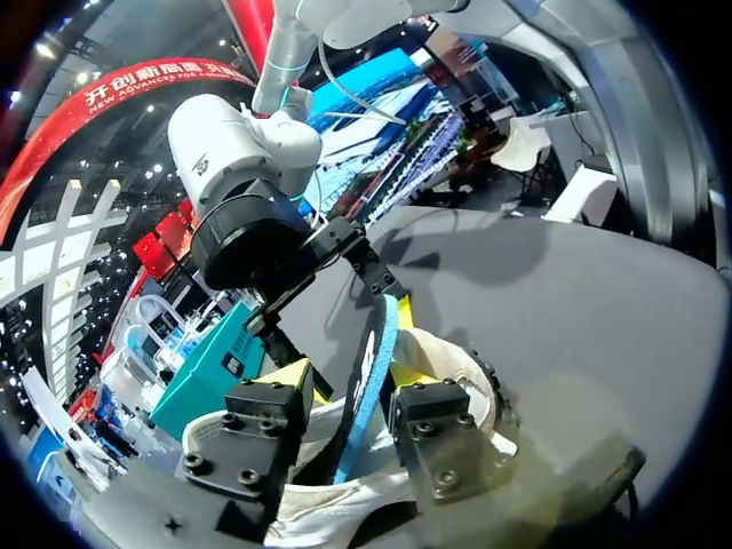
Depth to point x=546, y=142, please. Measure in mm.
1083 millimeters or so.

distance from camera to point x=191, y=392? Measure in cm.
35.1 centimeters or so.

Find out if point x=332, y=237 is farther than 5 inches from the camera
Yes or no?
yes

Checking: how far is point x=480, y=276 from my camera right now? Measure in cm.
Point x=480, y=276 sits about 28.9 centimeters away.

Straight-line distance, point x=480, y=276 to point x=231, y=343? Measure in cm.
That's roughly 54.1 centimeters.

